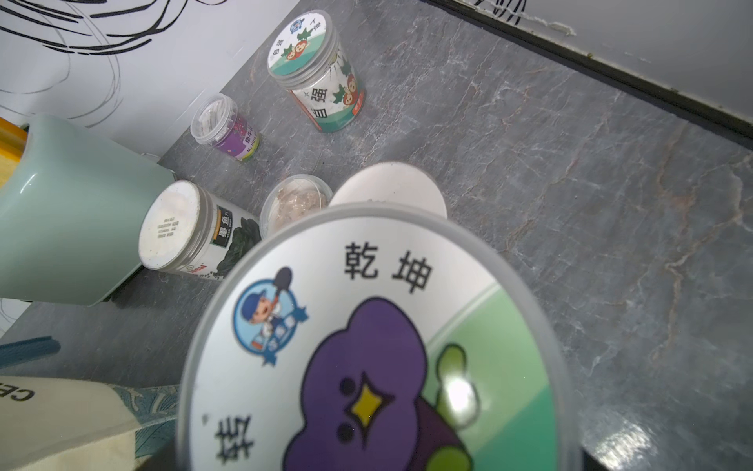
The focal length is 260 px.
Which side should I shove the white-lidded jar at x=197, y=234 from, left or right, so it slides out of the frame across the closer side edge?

Right

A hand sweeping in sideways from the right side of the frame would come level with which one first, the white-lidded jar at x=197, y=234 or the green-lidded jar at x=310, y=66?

The green-lidded jar

